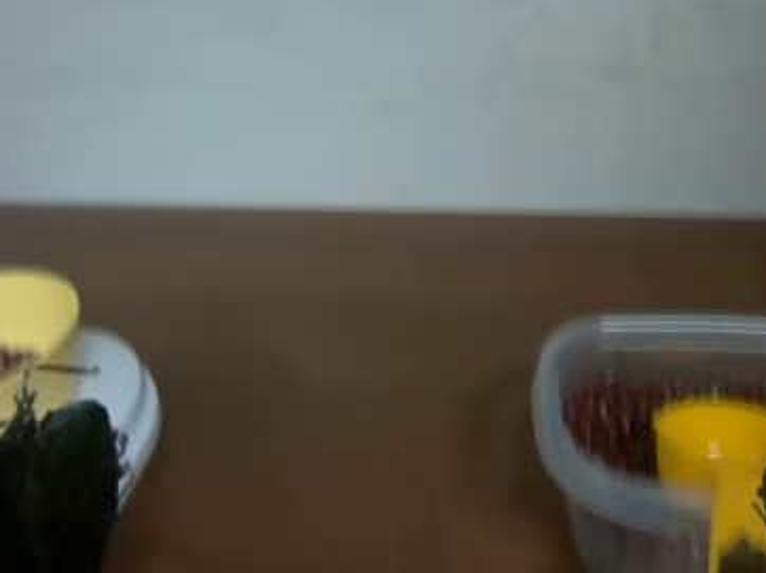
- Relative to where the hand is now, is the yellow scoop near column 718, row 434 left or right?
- right
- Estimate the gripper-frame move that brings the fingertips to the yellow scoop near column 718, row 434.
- right: 4.6 in, down: 6.0 in, forward: 6.2 in
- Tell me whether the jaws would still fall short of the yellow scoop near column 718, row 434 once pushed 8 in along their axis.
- no
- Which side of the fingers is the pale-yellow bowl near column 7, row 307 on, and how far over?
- left: 9.6 in
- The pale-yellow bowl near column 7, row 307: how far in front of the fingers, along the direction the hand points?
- 9.3 in
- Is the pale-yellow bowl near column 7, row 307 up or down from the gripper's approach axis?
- down
